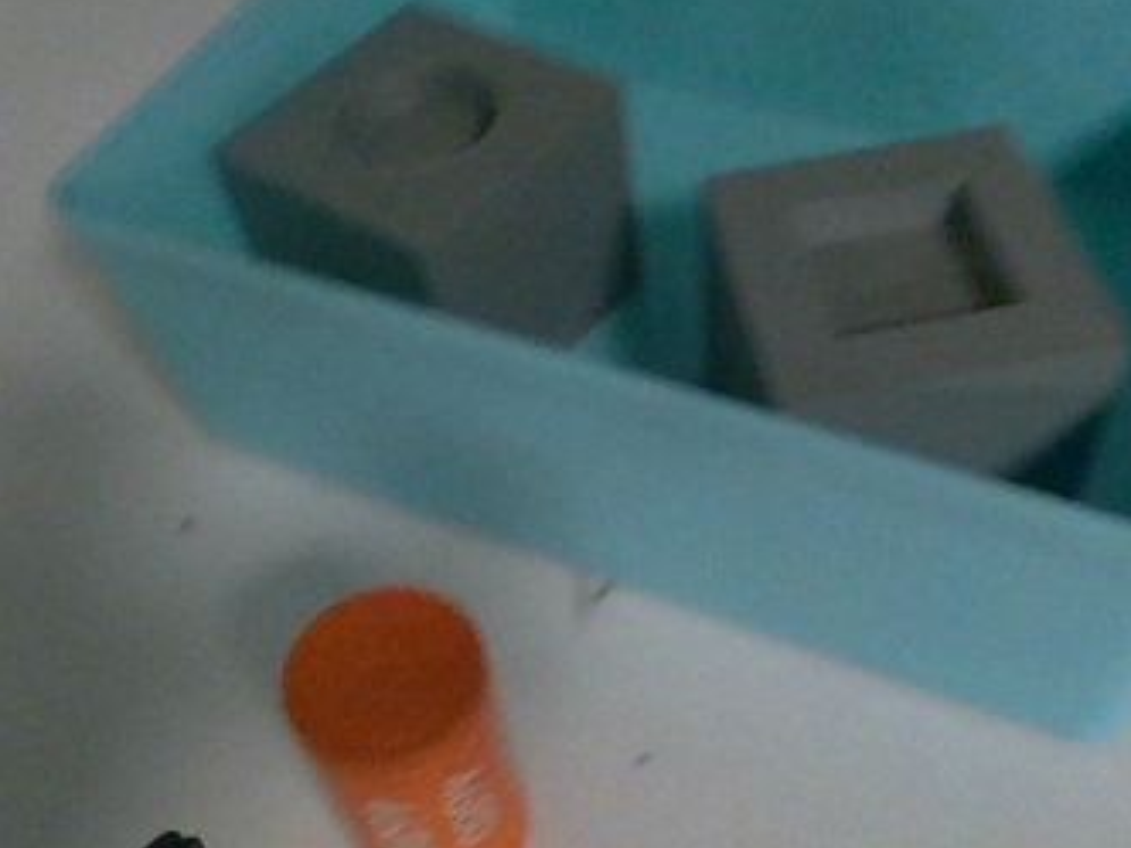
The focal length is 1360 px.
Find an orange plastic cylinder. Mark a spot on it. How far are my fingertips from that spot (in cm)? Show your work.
Where the fingertips would meet: at (697, 845), depth ~ 10.0 cm
Orange plastic cylinder: at (390, 676), depth ~ 29.7 cm
Forward = object depth - fingertip depth = 29.7 - 10.0 = 19.7 cm
Right of the fingertips ~ -5.2 cm
Down from the fingertips ~ 0.7 cm
Total distance = sqrt(forward**2 + right**2 + down**2) = sqrt(19.7**2 + (-5.2)**2 + 0.7**2) = 20.4 cm
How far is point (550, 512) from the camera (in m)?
0.382
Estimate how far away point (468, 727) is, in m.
0.290
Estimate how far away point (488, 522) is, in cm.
40.6
